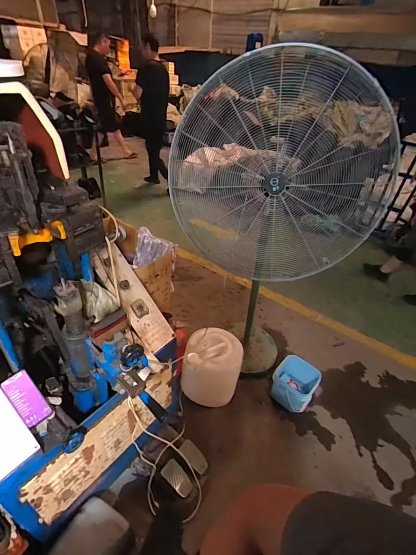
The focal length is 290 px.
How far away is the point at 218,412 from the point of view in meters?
1.595

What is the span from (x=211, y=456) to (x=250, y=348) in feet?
2.025

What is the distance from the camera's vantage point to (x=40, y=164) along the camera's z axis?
0.849 meters

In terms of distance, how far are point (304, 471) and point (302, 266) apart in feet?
3.371

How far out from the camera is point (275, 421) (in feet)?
5.143

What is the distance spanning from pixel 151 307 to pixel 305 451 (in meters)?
1.115

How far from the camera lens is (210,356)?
4.937 ft

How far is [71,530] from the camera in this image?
0.963m

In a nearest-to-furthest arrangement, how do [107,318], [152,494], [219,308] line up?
[107,318]
[152,494]
[219,308]

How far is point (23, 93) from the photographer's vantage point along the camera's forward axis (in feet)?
2.030

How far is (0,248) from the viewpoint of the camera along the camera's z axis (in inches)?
25.11

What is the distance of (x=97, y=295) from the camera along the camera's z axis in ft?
3.070

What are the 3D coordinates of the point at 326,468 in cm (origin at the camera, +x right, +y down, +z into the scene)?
(58.4, 94.1, 143.3)

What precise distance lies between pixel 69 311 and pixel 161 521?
91.4 centimetres

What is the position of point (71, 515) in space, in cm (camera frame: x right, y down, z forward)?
(-47.7, 83.4, 101.8)

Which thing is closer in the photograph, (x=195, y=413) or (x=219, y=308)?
(x=195, y=413)

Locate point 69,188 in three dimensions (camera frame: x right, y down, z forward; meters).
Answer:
(-0.350, -0.224, 0.734)

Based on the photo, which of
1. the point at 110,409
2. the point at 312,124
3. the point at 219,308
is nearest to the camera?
the point at 312,124

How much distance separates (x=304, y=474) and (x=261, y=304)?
1.223m

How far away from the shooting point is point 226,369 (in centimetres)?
151.5

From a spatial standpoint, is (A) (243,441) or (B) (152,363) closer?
(B) (152,363)

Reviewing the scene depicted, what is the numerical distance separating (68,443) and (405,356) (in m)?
2.151

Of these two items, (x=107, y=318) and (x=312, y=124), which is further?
(x=312, y=124)
